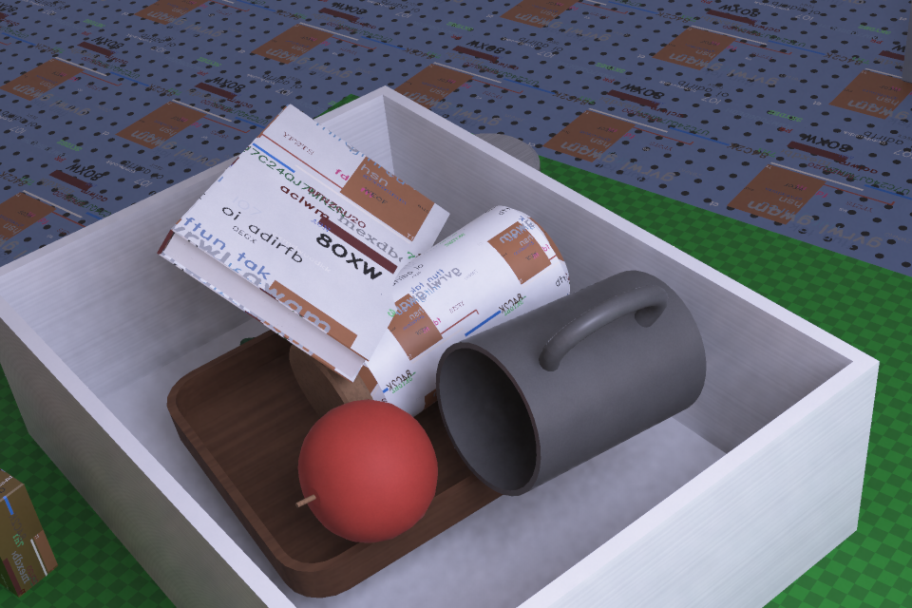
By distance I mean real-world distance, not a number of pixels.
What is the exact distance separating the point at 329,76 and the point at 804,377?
2.18 meters

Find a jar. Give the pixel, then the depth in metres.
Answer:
(446,310), 0.724 metres

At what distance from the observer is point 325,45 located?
2872 millimetres

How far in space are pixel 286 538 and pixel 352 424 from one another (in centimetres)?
10.2

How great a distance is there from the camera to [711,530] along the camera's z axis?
61.3 centimetres

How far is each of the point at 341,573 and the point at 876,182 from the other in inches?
71.72

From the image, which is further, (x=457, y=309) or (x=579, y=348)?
(x=457, y=309)

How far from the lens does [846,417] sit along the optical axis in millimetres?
652

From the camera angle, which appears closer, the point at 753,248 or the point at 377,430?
the point at 377,430

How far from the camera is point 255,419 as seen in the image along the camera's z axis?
77.8 cm

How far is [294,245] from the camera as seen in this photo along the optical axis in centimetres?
71.0

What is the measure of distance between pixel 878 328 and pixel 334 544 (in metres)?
0.38

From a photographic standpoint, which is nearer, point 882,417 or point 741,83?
point 882,417

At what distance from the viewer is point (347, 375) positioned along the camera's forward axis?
2.250 ft

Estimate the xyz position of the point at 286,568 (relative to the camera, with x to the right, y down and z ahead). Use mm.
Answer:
(-85, 132, 671)

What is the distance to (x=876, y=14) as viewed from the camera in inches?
108.24

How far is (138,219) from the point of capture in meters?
0.81

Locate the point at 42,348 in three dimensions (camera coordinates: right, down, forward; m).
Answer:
(-0.220, 0.024, 0.716)
